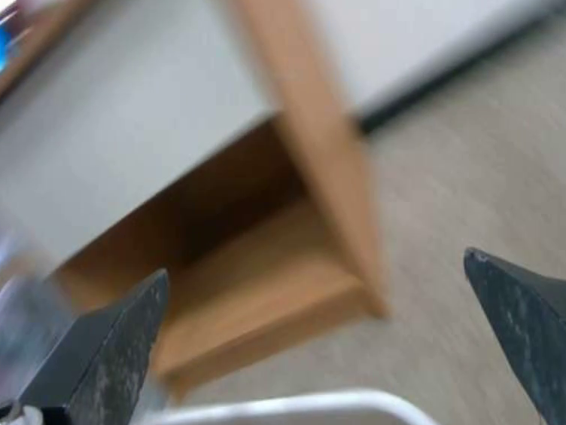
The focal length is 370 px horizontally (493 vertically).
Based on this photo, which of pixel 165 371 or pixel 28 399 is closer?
pixel 28 399

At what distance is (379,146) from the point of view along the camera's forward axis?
77.5cm

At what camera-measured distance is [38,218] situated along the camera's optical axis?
467mm

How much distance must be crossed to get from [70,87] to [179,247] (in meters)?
0.412

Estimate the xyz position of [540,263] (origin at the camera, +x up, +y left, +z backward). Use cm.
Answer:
(-4.9, -33.0, -45.9)

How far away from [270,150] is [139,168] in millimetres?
367

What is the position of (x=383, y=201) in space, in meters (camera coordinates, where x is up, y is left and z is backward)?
(0.015, -0.187, -0.678)

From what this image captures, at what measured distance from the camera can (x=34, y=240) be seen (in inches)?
19.15

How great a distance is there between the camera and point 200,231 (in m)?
0.822

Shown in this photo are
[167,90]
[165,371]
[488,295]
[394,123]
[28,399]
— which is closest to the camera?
[28,399]

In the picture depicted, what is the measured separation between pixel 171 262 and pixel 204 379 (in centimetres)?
18.7

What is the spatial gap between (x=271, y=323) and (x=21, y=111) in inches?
14.50

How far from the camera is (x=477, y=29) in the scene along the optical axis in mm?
700

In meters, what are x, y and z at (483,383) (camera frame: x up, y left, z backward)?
(-0.148, -0.232, -0.410)

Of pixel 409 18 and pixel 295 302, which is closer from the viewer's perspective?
pixel 295 302

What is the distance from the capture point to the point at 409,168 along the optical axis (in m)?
0.692

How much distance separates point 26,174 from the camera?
1.424ft

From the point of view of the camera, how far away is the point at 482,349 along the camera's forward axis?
17.04 inches

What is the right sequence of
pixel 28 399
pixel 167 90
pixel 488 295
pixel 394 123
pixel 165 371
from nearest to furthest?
pixel 28 399 < pixel 488 295 < pixel 167 90 < pixel 165 371 < pixel 394 123

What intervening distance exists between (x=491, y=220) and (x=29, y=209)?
0.631 meters

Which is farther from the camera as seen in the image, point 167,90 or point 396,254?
point 396,254

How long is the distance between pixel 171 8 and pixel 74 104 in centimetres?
14.0

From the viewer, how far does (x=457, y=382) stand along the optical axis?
1.398ft
